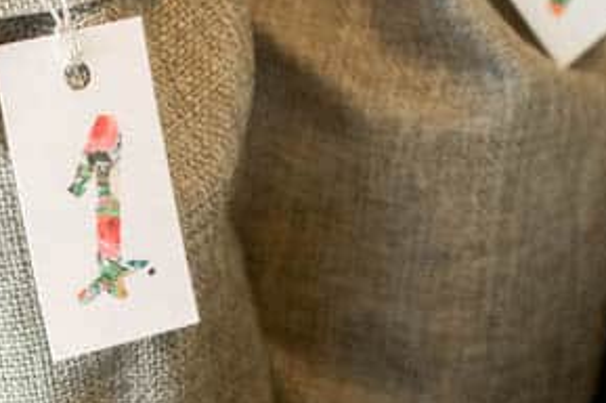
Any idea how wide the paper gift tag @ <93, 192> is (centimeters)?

about 3.3 centimeters

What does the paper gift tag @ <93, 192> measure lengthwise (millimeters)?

about 69 millimeters

